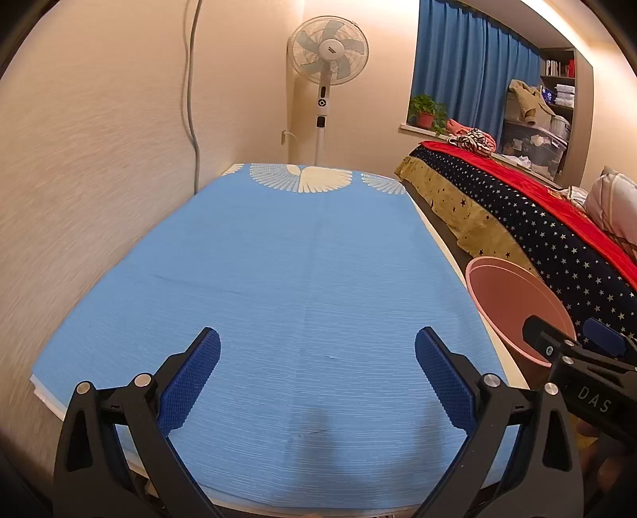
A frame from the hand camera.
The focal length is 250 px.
From the camera's point of view, is pixel (258, 265) or pixel (212, 214) farther away? pixel (212, 214)
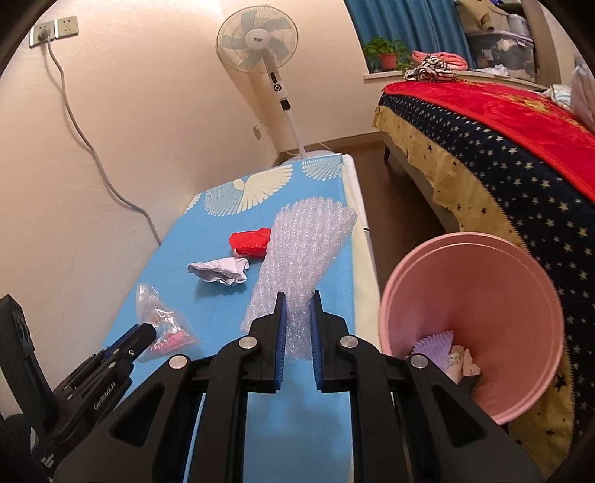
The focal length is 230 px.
From the camera's point of view, is pixel (322, 320) or pixel (473, 193) farther away? pixel (473, 193)
